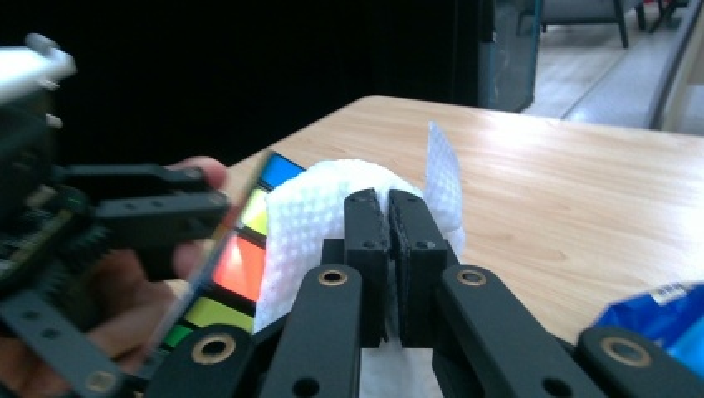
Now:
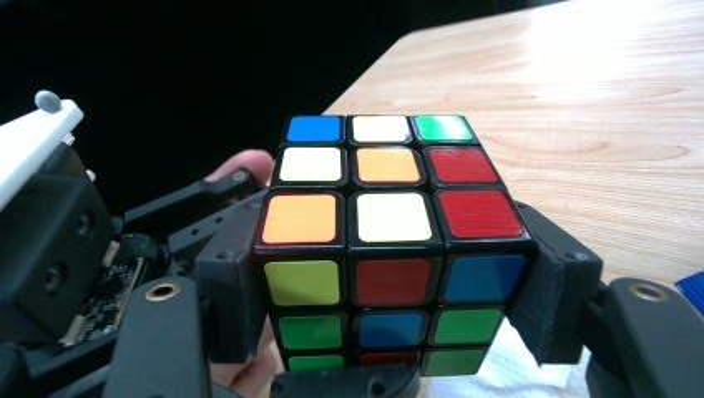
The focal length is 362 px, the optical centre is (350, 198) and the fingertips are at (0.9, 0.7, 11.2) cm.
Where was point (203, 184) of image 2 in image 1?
[157, 169]
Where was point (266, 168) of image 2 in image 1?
[218, 176]
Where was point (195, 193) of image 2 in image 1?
[146, 173]
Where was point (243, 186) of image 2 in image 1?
[191, 184]
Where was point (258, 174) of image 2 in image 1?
[209, 179]
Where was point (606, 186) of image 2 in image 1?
[503, 271]
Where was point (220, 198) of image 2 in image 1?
[166, 185]
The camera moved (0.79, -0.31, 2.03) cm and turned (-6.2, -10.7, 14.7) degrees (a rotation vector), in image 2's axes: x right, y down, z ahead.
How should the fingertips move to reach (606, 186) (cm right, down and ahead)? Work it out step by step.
In image 1: (503, 271)
Lens distortion: small
Without the rotation = (503, 271) rotated by (6.2, 10.7, -14.7) degrees = (598, 183)
Parallax in x = 598 - 606 = -8 px, too small to triangulate
Estimated depth ≈ 23.0 cm
Right of the camera = (x - centre x) * depth / focal length = (606 - 350) * 23.0 / 362 = 16.3 cm
Down from the camera = (y - centre y) * depth / focal length = (186 - 198) * 23.0 / 362 = -0.8 cm
Offset = (right, down, depth) - fingertips = (16.3, -0.8, 23.0) - (0.9, 0.7, 11.2) = (15.4, -1.5, 11.8) cm
Would closing now pinch that exact spot? no
